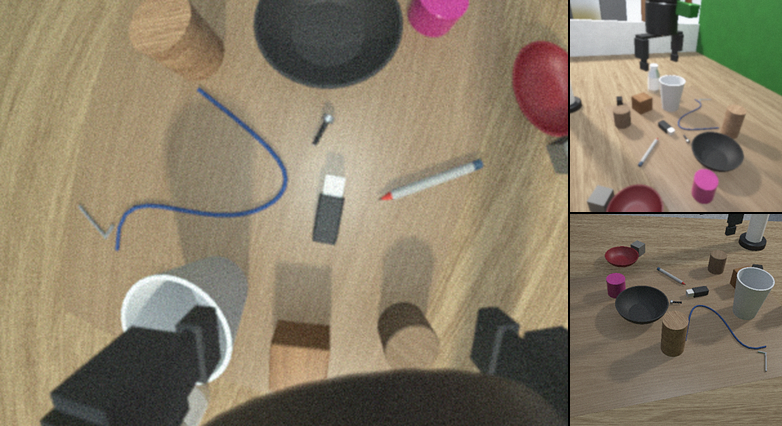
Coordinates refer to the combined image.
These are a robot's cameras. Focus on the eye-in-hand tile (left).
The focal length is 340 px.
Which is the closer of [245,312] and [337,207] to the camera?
[337,207]

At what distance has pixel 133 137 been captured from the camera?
31.9cm

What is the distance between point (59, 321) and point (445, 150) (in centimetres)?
48.4

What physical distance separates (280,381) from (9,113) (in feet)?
1.500

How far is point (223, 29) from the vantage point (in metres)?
0.295

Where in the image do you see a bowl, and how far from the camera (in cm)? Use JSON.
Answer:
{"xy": [327, 24], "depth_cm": 27.8}

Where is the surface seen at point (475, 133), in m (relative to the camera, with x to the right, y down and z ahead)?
(0.175, -0.073, 0.275)

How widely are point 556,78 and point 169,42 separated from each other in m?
0.358

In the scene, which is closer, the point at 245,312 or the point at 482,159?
the point at 482,159

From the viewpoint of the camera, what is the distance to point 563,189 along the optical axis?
267mm

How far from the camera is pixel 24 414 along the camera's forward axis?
0.415 m

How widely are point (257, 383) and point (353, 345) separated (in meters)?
0.110

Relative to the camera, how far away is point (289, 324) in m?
0.310

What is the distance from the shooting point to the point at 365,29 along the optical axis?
273 mm

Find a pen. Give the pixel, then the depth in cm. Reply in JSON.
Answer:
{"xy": [433, 180], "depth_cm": 27.7}

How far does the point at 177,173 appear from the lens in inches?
12.48

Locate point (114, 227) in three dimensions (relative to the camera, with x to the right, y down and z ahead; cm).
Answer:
(-17.8, 1.6, 33.4)

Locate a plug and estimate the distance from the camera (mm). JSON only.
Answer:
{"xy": [328, 211], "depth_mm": 283}

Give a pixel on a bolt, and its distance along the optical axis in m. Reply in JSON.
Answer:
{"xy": [322, 127], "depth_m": 0.286}

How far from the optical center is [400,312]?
0.279 m

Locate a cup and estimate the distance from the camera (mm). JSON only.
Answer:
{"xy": [179, 298], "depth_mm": 301}

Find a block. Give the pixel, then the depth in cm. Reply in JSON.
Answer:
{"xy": [298, 354], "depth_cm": 27.0}
